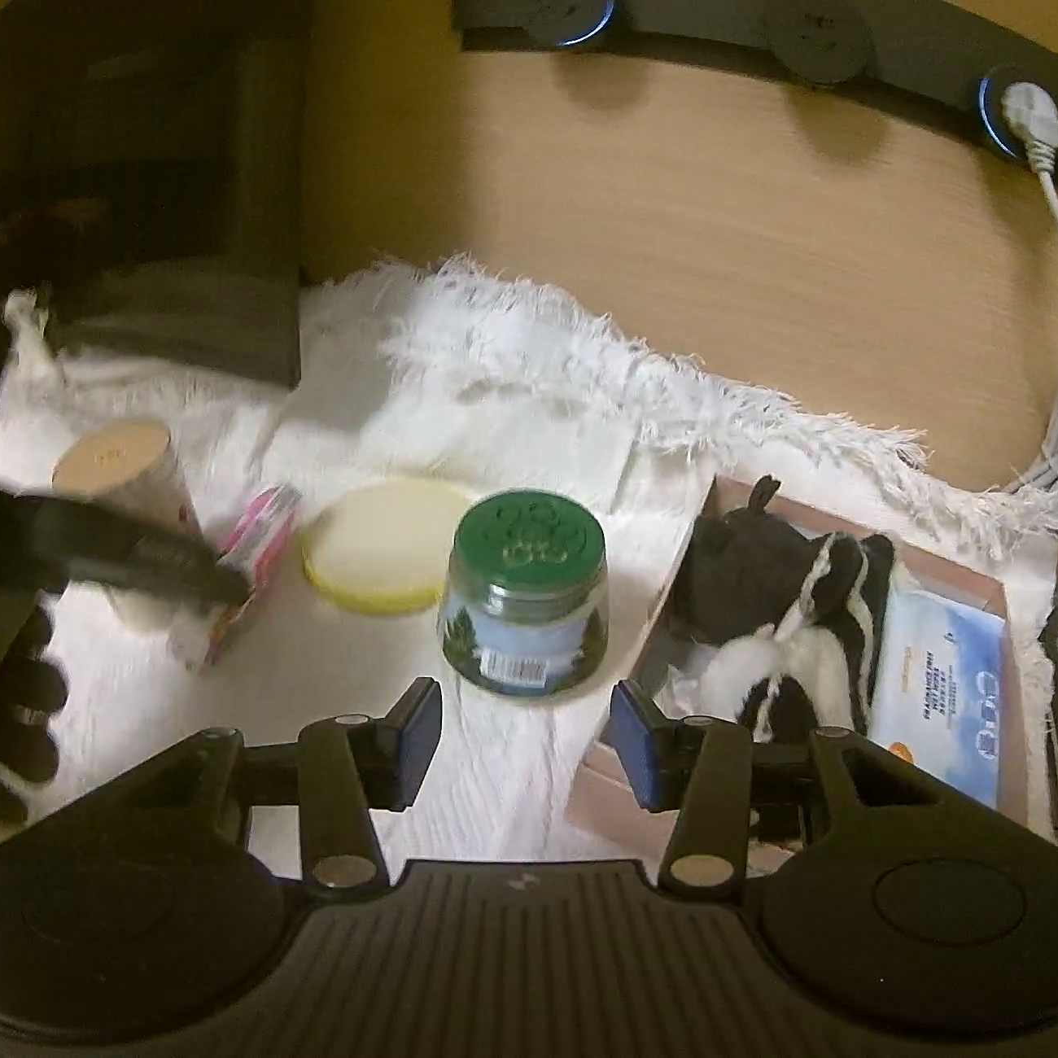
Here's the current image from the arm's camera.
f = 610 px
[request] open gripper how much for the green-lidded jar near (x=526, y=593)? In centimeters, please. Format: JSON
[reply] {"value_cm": 6.8}
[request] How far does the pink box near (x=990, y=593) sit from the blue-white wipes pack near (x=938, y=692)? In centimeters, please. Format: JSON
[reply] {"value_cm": 9.2}
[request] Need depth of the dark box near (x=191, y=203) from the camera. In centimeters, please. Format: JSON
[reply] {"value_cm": 29.8}
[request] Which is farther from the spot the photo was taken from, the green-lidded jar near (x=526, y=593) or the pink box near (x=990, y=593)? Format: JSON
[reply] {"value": "pink box"}
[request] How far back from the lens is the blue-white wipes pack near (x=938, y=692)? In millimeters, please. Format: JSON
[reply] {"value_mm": 246}
